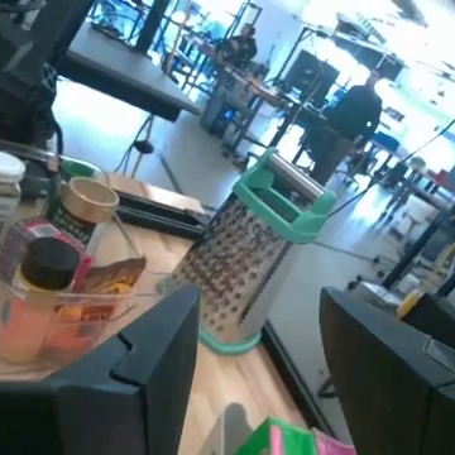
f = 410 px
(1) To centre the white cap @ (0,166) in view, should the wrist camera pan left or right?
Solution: left
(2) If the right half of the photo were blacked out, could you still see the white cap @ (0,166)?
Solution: yes
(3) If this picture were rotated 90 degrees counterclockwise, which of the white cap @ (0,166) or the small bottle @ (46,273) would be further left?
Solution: the white cap
